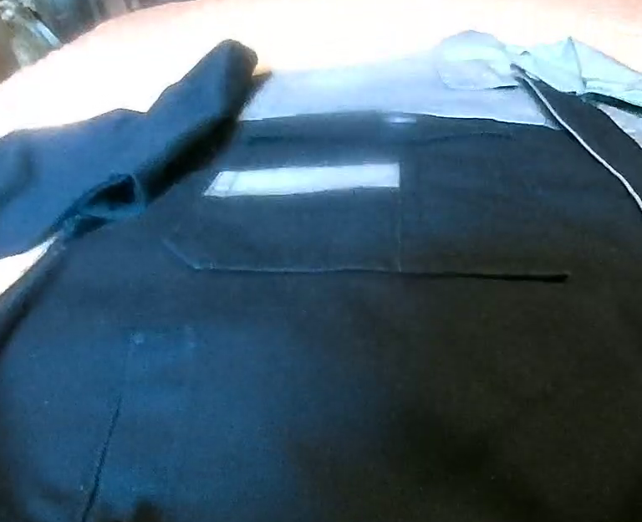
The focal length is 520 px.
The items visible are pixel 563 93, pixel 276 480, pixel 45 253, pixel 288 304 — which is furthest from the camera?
pixel 563 93

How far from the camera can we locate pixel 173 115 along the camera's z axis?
309 millimetres

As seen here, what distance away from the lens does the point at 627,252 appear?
6.43 inches

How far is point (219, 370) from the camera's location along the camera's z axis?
13.8 centimetres

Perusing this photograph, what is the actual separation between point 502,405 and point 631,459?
0.035 metres

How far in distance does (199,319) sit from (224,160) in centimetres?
12.0

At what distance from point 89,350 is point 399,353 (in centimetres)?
9.8

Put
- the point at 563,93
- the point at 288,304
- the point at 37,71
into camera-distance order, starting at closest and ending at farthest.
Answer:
the point at 288,304
the point at 563,93
the point at 37,71

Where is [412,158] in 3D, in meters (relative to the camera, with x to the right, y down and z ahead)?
(0.040, -0.047, 0.230)

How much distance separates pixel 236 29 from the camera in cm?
56.1

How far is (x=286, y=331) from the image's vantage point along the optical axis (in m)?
0.146

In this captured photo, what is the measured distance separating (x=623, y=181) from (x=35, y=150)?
1.238 feet

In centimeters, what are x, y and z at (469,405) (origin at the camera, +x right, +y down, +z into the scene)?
(3.6, 3.4, 11.8)

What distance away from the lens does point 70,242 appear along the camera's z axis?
215mm

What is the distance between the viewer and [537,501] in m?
0.097

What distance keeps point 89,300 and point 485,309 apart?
135mm

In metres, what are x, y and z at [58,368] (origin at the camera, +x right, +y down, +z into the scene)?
(-0.086, 0.030, 0.150)

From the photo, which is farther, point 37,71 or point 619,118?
point 37,71

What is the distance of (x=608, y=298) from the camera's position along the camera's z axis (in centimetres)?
14.3

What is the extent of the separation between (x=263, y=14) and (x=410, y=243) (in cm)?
56.5

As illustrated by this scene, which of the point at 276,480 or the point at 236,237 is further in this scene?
the point at 236,237

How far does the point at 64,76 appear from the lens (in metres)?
0.560
